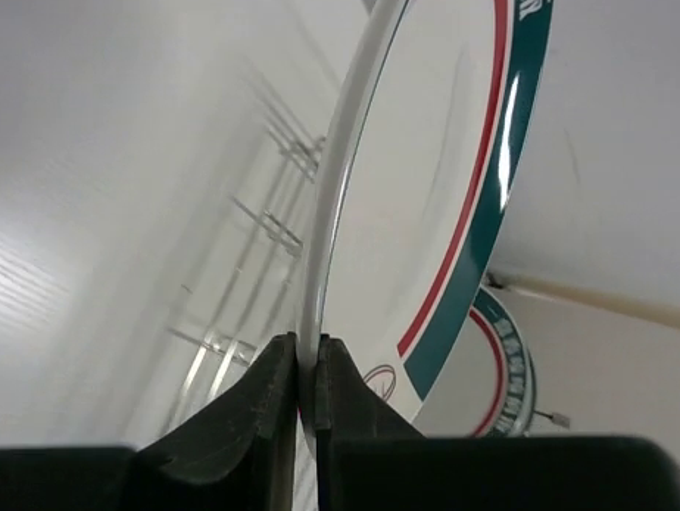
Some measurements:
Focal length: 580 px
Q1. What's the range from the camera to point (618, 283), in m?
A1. 1.039m

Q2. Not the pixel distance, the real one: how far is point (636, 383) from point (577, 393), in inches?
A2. 4.0in

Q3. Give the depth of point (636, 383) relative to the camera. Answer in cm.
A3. 104.1cm

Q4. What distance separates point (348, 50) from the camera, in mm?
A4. 527mm

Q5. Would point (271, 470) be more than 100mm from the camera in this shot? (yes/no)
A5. no

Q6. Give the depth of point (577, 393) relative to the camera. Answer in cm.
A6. 107.3cm

